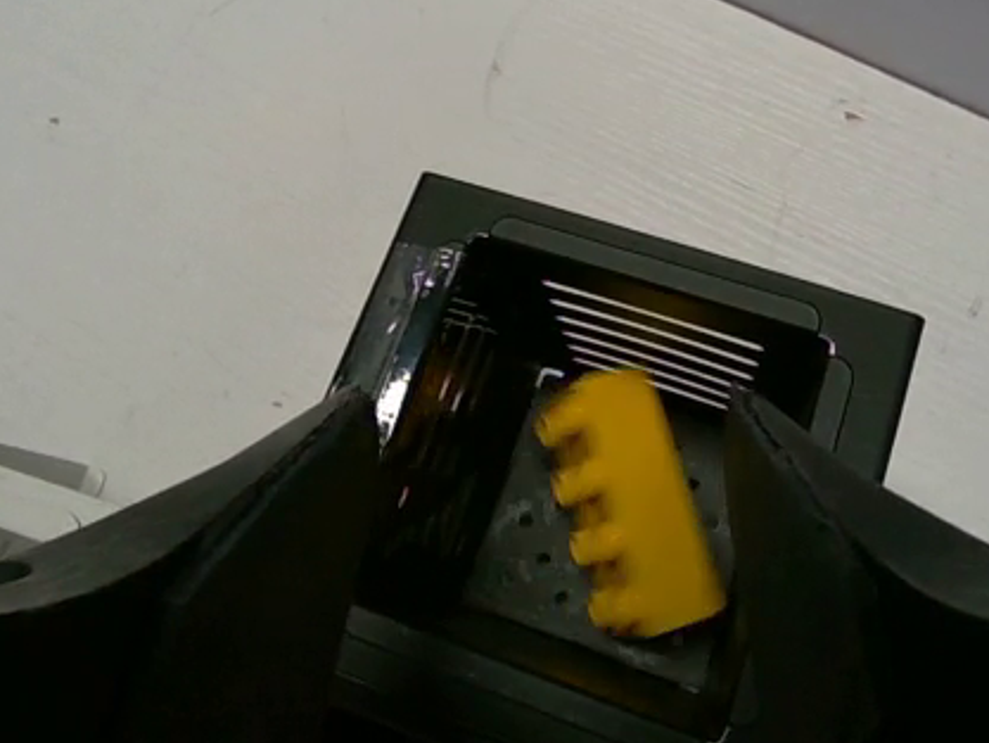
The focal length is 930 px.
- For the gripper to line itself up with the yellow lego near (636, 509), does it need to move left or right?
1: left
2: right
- 2: right
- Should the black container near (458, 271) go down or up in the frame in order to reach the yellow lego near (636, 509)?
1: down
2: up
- 1: down
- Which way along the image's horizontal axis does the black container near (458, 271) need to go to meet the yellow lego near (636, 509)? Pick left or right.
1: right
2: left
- 1: right
